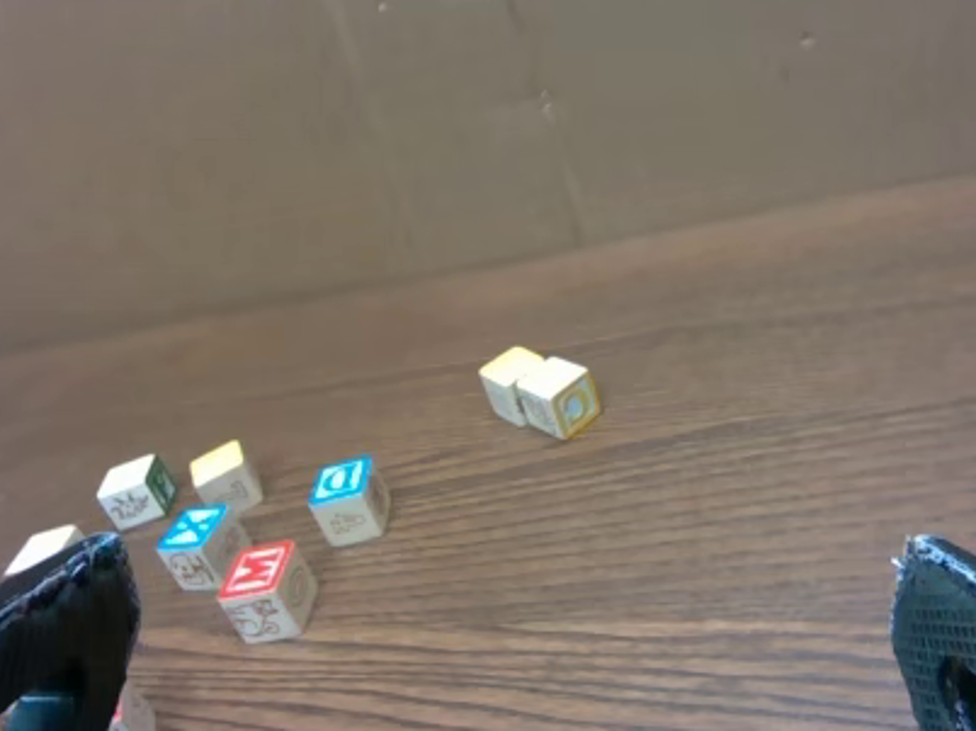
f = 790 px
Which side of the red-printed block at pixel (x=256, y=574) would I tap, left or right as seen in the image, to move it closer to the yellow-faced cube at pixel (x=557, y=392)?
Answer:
Left
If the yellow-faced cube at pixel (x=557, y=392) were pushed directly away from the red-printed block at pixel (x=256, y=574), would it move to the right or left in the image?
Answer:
Right
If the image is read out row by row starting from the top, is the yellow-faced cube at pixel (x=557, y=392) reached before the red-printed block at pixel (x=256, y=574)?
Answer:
Yes
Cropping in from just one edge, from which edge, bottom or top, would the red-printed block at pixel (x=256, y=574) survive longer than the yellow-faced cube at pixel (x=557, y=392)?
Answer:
Top
